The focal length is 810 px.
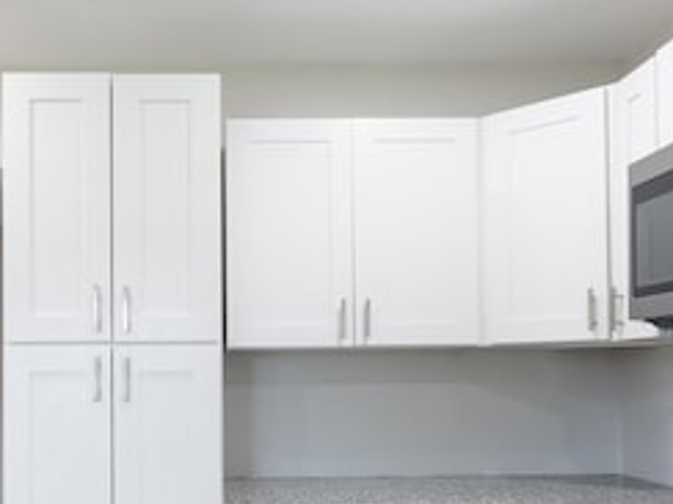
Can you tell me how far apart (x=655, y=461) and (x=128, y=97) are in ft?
7.02

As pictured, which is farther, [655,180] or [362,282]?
[362,282]

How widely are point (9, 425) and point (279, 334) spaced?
2.96 ft

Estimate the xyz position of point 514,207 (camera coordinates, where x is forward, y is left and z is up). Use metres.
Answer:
(2.76, -0.56, 0.12)

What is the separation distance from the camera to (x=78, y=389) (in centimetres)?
223

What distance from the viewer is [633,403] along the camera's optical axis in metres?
3.09

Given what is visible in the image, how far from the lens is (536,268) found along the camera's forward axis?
8.80 ft

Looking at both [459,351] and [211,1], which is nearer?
[211,1]

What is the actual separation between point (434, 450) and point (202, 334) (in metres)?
1.17

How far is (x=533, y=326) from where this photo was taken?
266 centimetres

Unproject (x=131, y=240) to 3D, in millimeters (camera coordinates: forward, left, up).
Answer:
(2328, 607, 26)

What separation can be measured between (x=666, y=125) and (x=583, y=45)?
36.2 inches

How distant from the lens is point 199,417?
228cm

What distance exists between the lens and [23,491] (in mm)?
2158

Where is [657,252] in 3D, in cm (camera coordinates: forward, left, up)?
(212, -77, -2)

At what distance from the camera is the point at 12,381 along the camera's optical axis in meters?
2.20

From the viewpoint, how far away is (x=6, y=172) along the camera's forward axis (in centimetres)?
229

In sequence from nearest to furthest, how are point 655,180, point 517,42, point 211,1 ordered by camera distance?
point 655,180 < point 211,1 < point 517,42

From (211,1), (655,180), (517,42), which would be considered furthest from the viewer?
(517,42)

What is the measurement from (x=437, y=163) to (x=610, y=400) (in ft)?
3.82

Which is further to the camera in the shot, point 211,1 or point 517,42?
point 517,42

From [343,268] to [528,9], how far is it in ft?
3.29

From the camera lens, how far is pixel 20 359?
7.27ft
